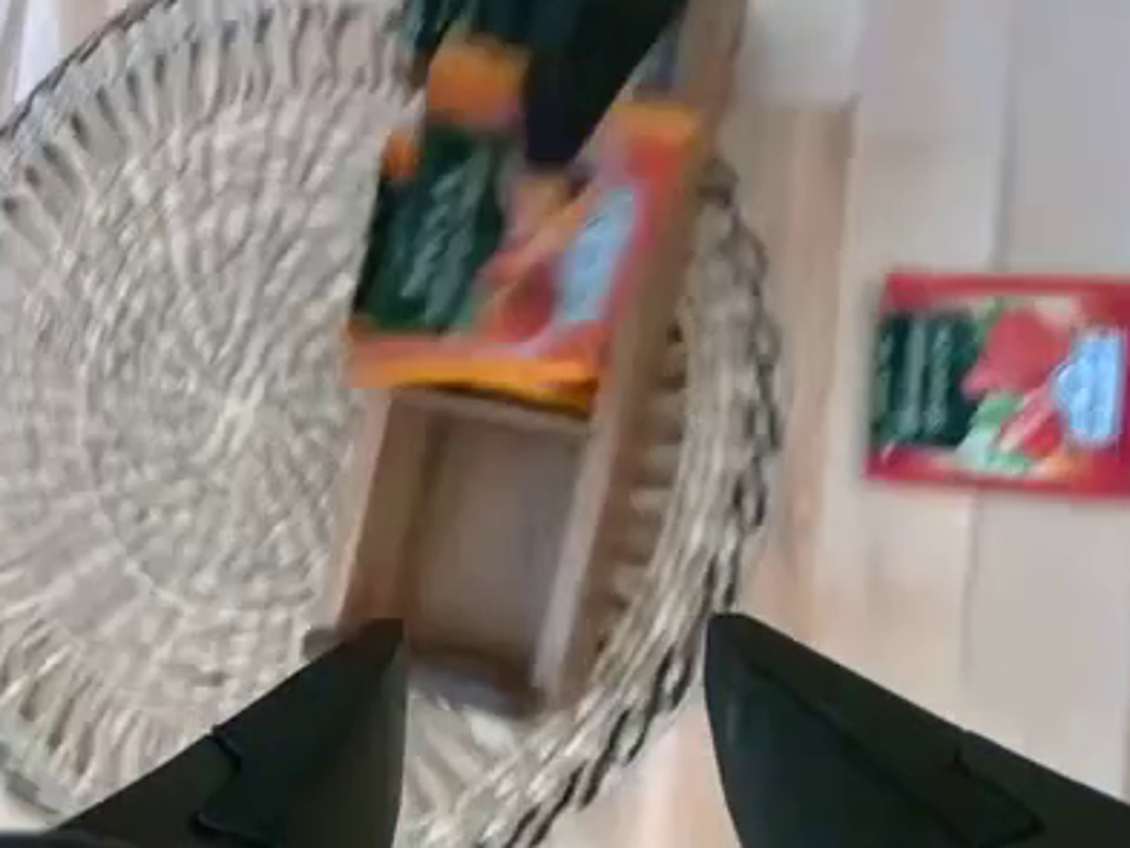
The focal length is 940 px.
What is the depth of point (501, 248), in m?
0.26
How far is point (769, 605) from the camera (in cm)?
29.4
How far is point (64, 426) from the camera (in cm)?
38.3
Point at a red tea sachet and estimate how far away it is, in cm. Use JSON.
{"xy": [1010, 406], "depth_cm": 27.3}
